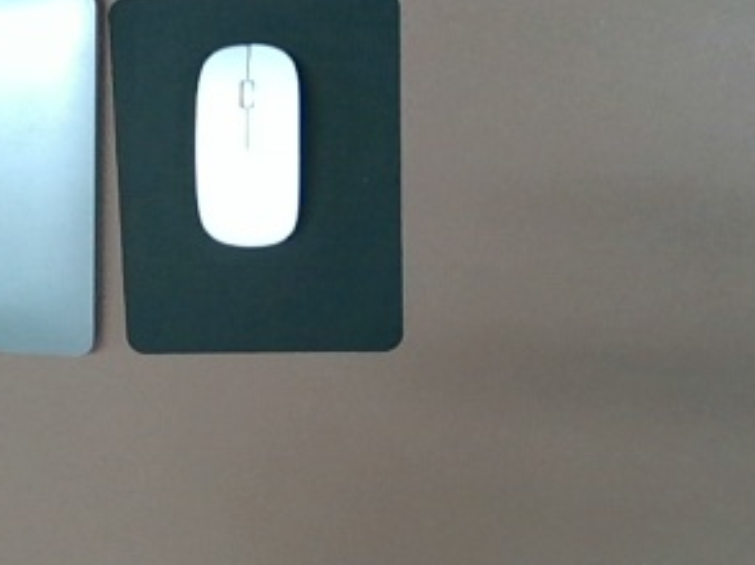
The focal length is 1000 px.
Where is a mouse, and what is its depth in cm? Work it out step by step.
Pixel: (247, 142)
Edges: (249, 44), (249, 247)
Size in pixels = 247 - 44 = 203 px
True size ~ 11.4 cm
Distance = focal length * true size / size in pixels = 1000 * 11.4 / 203 = 56.2 cm
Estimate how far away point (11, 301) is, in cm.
58.7
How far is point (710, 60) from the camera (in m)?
0.553
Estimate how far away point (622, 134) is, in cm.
56.2
